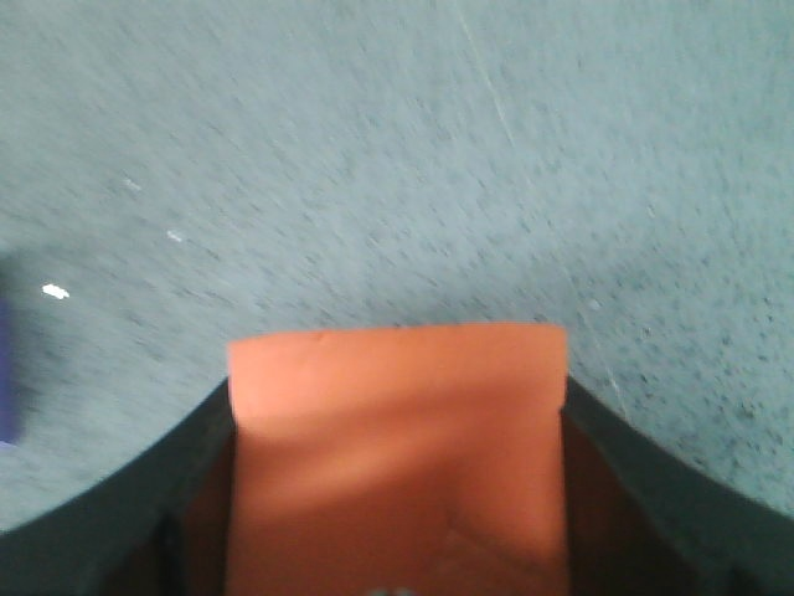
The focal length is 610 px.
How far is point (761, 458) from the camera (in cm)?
21.9
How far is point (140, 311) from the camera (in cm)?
24.7
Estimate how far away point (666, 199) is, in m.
0.26
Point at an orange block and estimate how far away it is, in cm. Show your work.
Pixel: (398, 465)
Opposite edges: (236, 459), (561, 459)
Span in the image = 561 − 236 = 325 px
True span ≈ 5.1 cm
Distance = focal length × true span / span in the image = 610 × 5.1 / 325 = 9.6 cm
